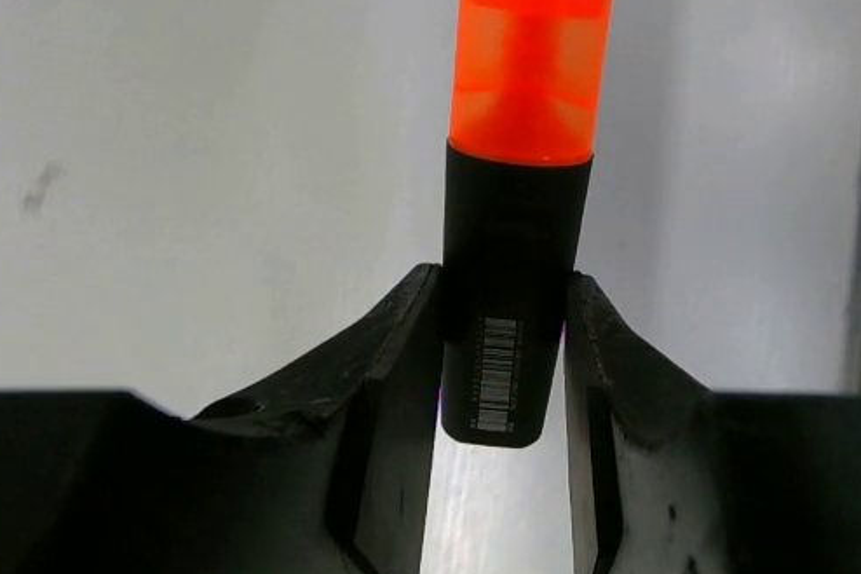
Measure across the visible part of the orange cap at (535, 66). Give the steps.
Actual size ≈ 2.5 cm
Edge pixels: (456, 58), (600, 74)
Apparent size = √((600 - 456)² + (74 - 58)²) = 145 px
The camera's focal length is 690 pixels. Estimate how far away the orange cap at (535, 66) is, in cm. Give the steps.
Depth = focal length · actual size / apparent size = 690 · 2.5 / 145 = 11.9 cm
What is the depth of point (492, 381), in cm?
14.7
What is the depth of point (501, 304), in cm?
13.7
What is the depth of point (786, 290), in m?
0.32
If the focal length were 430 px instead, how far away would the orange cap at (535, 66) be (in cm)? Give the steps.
Depth = focal length · actual size / apparent size = 430 · 2.5 / 145 = 7.4 cm
